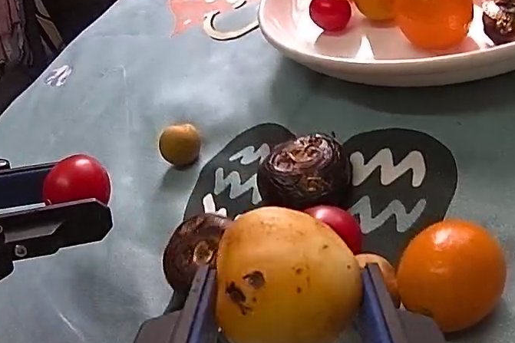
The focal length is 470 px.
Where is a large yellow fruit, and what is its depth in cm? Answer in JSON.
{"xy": [287, 275], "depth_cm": 10.1}
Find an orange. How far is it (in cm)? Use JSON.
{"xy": [453, 268], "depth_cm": 14.0}
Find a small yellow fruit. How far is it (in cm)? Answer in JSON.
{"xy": [180, 140], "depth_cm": 27.8}
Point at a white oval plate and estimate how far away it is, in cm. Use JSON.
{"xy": [406, 64], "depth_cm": 21.3}
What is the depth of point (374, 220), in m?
0.206
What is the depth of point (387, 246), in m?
0.194
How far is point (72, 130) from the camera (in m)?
0.380
